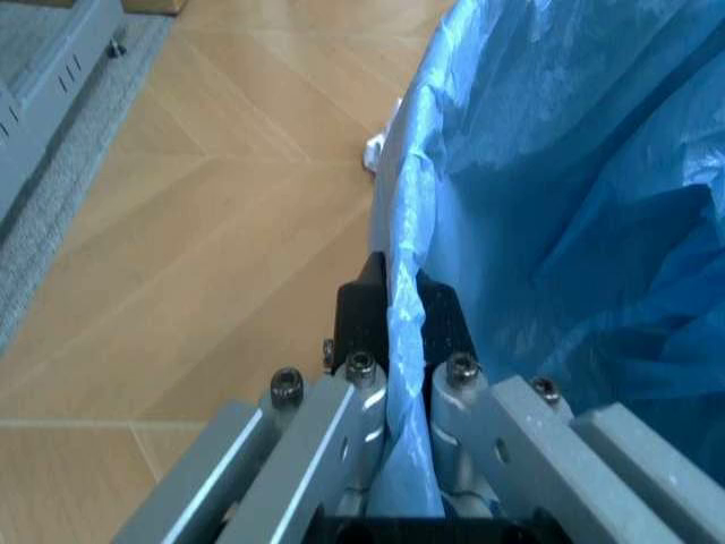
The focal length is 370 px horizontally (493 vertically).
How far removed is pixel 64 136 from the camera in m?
0.741

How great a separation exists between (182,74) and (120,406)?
2.055 ft

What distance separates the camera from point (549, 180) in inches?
7.59

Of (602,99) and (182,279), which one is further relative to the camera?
(182,279)

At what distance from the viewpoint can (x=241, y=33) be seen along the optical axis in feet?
3.167

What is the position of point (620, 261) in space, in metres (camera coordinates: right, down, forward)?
(0.141, -0.006, 0.198)

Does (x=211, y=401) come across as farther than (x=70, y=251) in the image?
No

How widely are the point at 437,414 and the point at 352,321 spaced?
32mm

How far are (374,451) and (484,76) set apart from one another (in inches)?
5.01

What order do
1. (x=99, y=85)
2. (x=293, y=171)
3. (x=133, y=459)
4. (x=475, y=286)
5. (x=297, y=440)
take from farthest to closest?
(x=99, y=85), (x=293, y=171), (x=133, y=459), (x=475, y=286), (x=297, y=440)

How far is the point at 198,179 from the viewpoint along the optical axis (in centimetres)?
70.2

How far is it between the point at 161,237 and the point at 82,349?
0.176 m

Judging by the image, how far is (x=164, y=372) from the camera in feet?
1.697

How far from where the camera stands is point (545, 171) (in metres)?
0.189

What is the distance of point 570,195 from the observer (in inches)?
7.74

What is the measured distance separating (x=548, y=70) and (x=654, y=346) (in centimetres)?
13.2

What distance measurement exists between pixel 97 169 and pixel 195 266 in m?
0.293

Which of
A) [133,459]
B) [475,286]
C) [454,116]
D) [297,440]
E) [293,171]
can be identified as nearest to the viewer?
[297,440]

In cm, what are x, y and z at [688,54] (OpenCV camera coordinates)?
(13.4, -6.8, 15.1)

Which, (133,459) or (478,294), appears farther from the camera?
(133,459)

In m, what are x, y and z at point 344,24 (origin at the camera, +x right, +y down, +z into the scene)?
(-0.044, -0.518, 1.010)

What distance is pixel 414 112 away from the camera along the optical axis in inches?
4.89

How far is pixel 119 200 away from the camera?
2.201 ft
